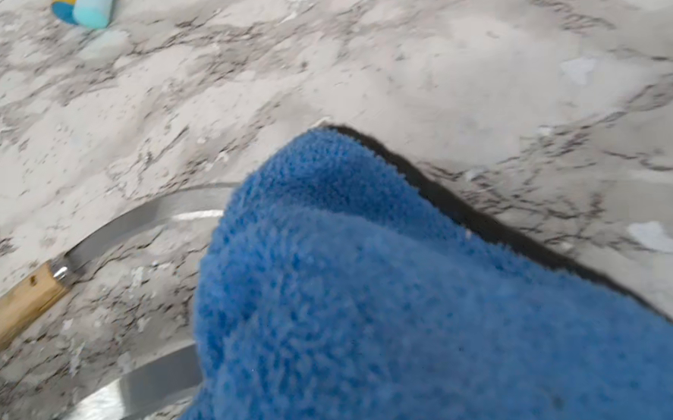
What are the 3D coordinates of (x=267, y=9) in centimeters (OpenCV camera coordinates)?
(-4.5, -12.2, 31.7)

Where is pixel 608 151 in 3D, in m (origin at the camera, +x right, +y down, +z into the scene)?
(0.116, -0.025, 0.237)

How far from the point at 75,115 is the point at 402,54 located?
0.224 meters

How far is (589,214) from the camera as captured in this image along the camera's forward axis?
9.09 inches

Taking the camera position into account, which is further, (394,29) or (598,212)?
(394,29)

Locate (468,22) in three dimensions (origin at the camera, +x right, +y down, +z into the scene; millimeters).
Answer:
(69, -95, 277)

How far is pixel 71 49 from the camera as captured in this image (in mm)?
355

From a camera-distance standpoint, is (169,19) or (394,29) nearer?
(394,29)

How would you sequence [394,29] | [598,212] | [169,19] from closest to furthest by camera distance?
[598,212] → [394,29] → [169,19]

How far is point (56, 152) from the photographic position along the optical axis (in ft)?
1.059

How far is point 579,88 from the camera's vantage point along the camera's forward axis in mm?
250

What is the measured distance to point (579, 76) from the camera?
0.252 meters

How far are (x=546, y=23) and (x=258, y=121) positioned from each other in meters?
0.157

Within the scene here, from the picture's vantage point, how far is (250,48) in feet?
1.018

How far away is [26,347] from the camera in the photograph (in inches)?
10.92

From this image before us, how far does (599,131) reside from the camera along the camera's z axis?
24.1 cm

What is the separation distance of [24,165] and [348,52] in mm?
233

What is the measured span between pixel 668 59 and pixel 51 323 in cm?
33.5

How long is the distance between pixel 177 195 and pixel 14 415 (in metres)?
0.141

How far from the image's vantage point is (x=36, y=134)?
33.4 cm

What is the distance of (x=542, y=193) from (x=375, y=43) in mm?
116

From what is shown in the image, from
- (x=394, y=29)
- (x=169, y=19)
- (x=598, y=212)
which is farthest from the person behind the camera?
(x=169, y=19)
